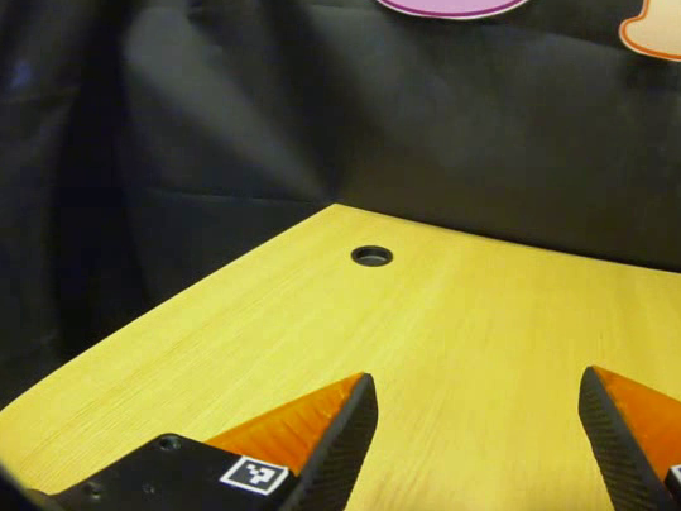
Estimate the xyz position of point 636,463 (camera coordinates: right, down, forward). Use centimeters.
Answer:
(6.5, 6.4, 6.9)

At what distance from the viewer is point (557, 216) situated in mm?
492

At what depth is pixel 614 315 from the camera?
1.172 ft

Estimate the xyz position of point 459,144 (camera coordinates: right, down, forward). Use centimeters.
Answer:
(15.4, -16.8, 50.5)

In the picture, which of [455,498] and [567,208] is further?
[567,208]

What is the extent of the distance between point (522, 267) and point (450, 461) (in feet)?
1.046

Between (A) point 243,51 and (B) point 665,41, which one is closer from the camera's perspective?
(B) point 665,41

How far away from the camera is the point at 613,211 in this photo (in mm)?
450

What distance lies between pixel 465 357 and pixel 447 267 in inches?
6.74

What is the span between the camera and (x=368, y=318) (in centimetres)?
39.7

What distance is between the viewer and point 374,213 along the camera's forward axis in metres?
0.631

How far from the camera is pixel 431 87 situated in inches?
18.91

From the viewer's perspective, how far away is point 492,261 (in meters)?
0.488

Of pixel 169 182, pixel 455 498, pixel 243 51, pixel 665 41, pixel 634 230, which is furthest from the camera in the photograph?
pixel 169 182

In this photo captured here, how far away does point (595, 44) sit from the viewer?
1.149ft

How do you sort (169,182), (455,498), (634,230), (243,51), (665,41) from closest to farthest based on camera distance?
(455,498) < (665,41) < (634,230) < (243,51) < (169,182)

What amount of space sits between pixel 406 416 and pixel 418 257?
0.267 metres

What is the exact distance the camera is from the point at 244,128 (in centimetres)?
60.5

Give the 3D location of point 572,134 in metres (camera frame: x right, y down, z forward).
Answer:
(0.286, -0.173, 0.426)

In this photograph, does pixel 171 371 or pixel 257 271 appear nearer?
pixel 171 371

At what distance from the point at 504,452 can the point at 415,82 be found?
48.7 cm

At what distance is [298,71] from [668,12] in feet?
1.718

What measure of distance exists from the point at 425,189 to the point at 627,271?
0.318 meters
